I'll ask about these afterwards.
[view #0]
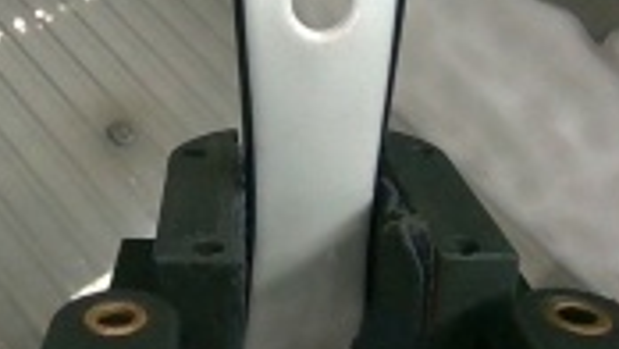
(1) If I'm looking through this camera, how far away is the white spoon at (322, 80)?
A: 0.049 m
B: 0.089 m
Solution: B
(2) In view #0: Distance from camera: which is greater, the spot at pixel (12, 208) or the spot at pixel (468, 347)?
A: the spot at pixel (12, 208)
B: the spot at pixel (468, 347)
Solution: A
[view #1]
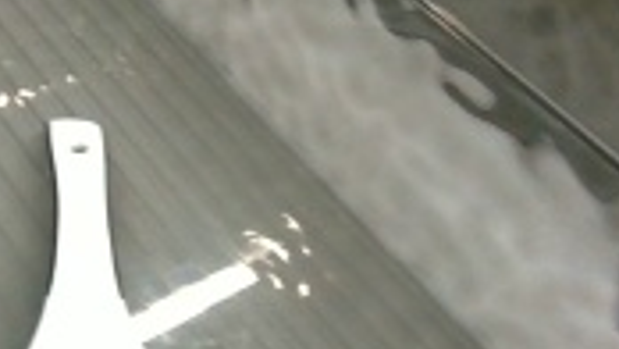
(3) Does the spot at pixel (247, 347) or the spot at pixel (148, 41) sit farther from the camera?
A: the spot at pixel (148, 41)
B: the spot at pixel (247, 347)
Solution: A
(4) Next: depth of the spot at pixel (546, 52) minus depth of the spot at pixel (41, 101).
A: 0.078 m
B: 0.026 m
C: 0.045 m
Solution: C
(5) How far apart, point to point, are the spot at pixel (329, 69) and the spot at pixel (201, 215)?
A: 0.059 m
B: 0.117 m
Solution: A
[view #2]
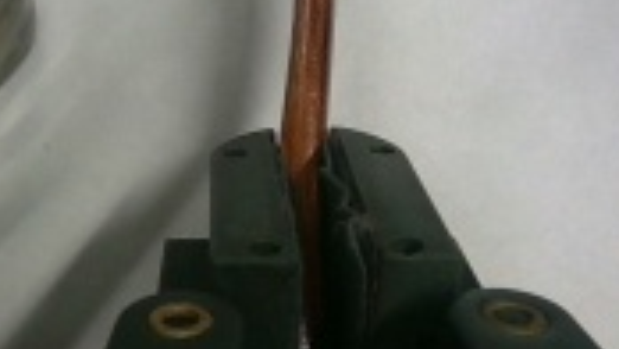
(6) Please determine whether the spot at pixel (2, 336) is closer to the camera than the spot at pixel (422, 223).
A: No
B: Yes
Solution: A
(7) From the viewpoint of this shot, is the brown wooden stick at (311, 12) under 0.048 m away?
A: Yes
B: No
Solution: B
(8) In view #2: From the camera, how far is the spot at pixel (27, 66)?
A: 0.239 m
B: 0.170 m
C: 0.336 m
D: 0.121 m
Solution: D
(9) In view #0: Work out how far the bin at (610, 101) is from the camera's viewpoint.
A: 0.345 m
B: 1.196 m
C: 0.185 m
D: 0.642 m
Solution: C
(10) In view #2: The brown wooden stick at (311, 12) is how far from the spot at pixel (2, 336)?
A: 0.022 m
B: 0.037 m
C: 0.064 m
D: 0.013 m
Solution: C
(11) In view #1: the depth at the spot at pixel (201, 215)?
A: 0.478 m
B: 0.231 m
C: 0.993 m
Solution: B
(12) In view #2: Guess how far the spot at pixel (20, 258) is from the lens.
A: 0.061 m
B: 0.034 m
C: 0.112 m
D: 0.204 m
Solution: C
